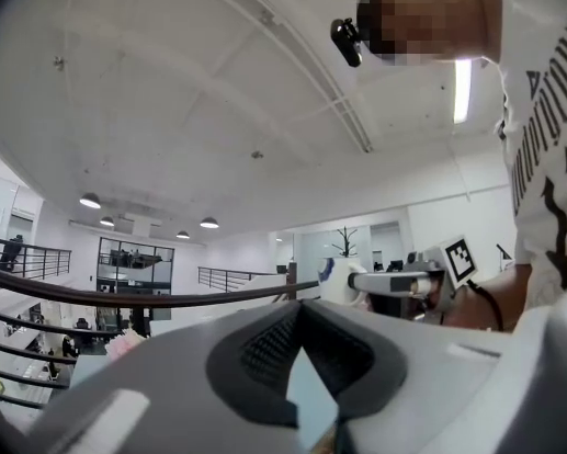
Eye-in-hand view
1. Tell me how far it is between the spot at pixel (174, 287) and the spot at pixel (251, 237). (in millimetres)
about 4760 millimetres
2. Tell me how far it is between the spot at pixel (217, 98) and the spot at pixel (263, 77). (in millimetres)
about 782 millimetres
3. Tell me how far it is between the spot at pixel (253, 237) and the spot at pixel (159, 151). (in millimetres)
about 3634 millimetres
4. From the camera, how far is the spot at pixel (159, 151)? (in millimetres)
about 3227 millimetres
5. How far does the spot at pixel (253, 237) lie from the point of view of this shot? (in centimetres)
about 544.4 centimetres
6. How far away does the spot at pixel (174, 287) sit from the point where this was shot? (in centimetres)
about 669.4 centimetres
